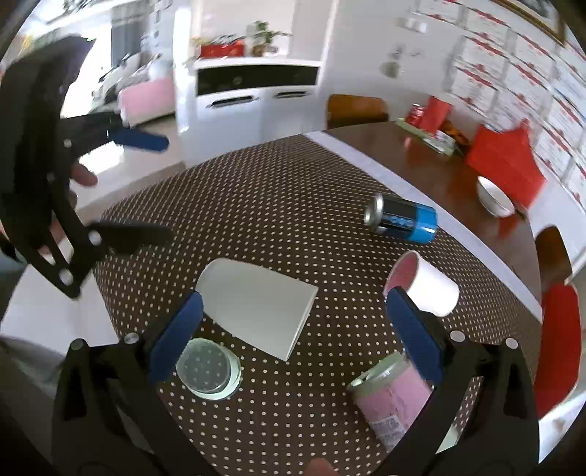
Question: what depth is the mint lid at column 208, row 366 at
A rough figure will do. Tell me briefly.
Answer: Close to 161 mm.

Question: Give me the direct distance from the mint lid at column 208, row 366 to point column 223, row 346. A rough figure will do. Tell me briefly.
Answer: approx 53 mm

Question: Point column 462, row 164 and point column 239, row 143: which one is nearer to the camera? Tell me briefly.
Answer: Closer: point column 462, row 164

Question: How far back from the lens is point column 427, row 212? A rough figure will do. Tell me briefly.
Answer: About 326 mm from the camera.

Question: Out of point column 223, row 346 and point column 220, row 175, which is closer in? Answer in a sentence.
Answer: That's point column 223, row 346.

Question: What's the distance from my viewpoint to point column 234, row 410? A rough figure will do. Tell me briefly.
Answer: About 165 mm.

